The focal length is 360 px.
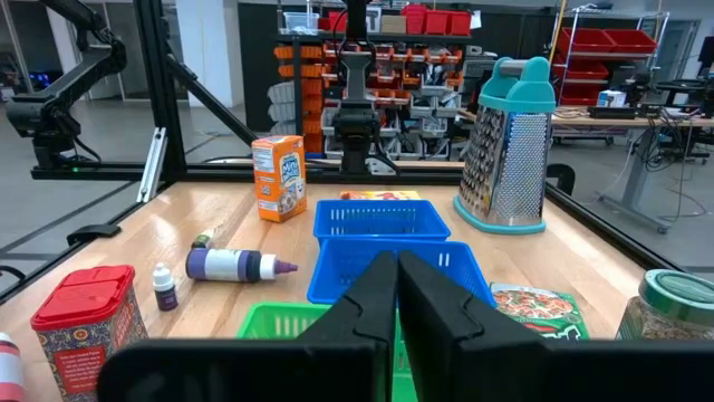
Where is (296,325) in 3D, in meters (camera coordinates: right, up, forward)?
(-0.050, -0.096, 0.281)

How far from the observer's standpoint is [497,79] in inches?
22.18

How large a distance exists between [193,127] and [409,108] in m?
3.35

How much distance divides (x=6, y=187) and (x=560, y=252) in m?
4.19

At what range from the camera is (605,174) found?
3659mm

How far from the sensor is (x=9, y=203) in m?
2.75

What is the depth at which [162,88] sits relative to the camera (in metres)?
0.65

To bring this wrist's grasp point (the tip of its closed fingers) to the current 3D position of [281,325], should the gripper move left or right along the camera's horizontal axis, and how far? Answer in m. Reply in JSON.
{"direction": "left", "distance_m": 0.072}

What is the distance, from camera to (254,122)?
4427 mm

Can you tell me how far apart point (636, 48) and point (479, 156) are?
4494 mm

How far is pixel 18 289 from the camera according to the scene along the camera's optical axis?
0.38 meters

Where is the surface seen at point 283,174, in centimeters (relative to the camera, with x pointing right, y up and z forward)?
(-11.2, 4.2, 53.6)

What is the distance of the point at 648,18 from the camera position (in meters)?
4.37

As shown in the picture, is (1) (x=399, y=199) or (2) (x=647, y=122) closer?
(1) (x=399, y=199)

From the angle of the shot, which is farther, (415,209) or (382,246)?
(415,209)

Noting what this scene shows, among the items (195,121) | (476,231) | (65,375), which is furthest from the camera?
(195,121)

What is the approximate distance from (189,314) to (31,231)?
2.84 m

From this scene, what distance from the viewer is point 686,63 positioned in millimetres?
4367

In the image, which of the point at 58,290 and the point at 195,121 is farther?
the point at 195,121

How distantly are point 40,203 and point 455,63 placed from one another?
10.643ft

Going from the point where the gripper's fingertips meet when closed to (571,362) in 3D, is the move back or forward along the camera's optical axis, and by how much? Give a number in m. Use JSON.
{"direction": "back", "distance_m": 0.075}

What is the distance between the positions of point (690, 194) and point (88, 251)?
409.9 cm

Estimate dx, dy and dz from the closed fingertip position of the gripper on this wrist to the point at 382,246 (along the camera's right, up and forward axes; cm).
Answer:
(1.4, -2.8, 27.9)

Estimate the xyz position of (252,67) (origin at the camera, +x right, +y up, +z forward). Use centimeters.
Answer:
(-124.3, 157.1, 416.9)

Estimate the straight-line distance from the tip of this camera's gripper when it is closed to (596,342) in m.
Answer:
0.08

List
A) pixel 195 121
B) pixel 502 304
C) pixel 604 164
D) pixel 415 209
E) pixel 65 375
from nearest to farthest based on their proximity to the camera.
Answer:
pixel 65 375
pixel 502 304
pixel 415 209
pixel 604 164
pixel 195 121

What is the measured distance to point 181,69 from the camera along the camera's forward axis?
0.64 m
